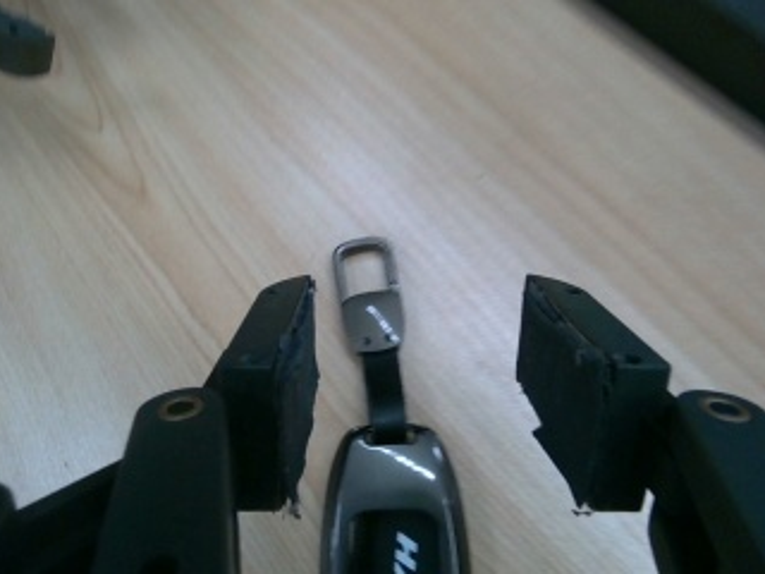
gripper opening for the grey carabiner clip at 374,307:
19 millimeters
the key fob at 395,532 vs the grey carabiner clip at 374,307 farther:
The grey carabiner clip
